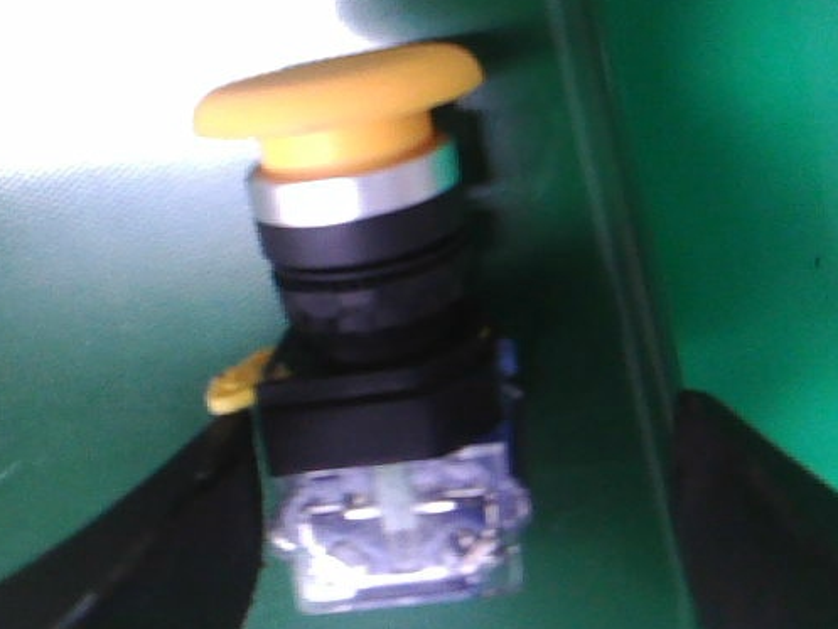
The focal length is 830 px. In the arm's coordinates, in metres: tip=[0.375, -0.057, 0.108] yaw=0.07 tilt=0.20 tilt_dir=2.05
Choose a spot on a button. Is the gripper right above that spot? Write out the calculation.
Button: at (363, 344)
Spot straight below the gripper: (480, 463)
Gap right in the image ≈ -0.016 m
Gap up in the image ≈ 0.018 m
Image right, in the arm's axes = (cos(yaw), sin(yaw)) = (cos(0.07), sin(0.07)) = (0.998, 0.070)
Image up, in the arm's axes = (-sin(yaw), cos(yaw)) = (-0.070, 0.998)
Move = gap right * image right + gap up * image up = -0.016 * (0.998, 0.070) + 0.018 * (-0.070, 0.998) = (-0.017, 0.017) m
Goal = tip + move = (0.375, -0.057) + (-0.017, 0.017) = (0.358, -0.040) m
Distance to move = sqrt((-0.017)^2 + 0.017^2) = 0.024 m
Lined up (within 0.02 m)? 0.024 >= 0.02, so no
